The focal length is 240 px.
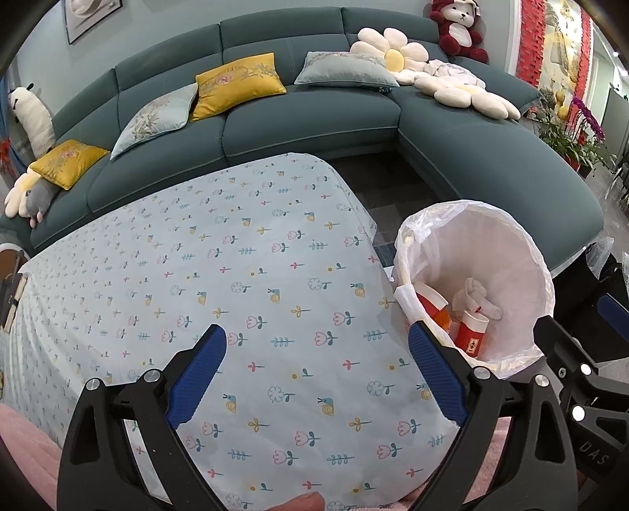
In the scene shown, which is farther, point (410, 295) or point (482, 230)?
point (482, 230)

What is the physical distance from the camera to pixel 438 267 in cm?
40.0

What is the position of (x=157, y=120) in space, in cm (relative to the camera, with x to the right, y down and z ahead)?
(-66.8, -57.2, 74.7)

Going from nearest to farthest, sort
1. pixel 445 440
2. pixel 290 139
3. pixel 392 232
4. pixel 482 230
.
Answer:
pixel 445 440, pixel 482 230, pixel 290 139, pixel 392 232

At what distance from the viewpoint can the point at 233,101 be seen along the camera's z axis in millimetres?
825

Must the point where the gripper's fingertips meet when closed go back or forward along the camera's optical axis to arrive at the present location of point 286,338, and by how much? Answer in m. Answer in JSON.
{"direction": "forward", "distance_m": 0.115}

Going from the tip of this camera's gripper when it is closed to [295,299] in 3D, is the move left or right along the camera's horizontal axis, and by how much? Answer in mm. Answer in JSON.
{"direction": "left", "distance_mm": 23}

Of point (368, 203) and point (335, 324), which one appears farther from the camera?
point (368, 203)

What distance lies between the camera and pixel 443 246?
36.3 cm

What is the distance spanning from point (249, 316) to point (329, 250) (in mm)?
130

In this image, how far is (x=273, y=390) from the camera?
21.1 centimetres

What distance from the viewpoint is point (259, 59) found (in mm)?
881

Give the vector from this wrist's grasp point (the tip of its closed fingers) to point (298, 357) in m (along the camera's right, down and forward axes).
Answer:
(-0.017, 0.069, 0.102)

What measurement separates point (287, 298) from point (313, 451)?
0.17 meters

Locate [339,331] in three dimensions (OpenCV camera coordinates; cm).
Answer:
(2.5, 8.0, 24.6)

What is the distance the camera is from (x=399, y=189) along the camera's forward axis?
1059 mm

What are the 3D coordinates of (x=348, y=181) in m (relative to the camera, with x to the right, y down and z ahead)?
(0.160, -0.357, 1.112)

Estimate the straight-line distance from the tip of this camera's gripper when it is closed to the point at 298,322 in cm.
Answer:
13.2

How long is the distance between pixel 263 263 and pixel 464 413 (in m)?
0.28

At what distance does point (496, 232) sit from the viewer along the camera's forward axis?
1.011 ft

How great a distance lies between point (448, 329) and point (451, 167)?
18.94 inches

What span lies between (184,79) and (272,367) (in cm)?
144.6

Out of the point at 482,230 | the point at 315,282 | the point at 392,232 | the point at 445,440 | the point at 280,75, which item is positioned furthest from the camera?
the point at 280,75

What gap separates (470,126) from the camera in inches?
23.93

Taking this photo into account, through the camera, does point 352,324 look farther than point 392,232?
No

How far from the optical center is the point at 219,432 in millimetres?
182

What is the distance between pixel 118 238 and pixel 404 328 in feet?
1.74
